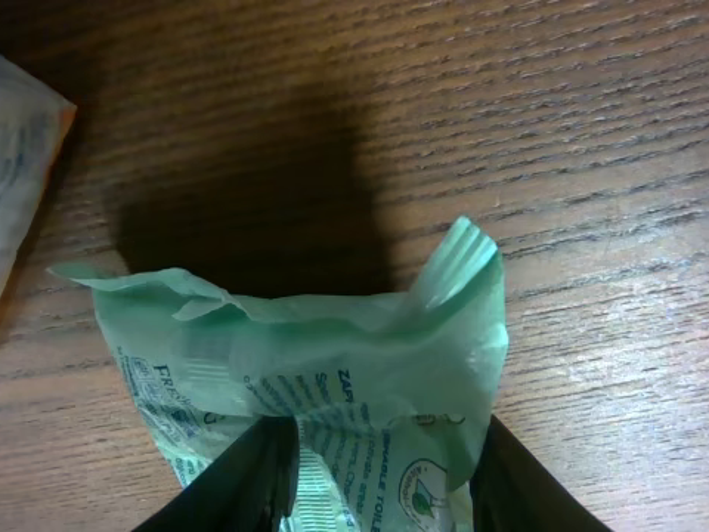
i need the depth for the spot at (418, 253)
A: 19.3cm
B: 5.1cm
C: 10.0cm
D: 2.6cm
C
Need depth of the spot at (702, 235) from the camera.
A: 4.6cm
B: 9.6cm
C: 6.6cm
B
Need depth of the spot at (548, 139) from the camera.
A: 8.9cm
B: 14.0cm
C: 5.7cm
A
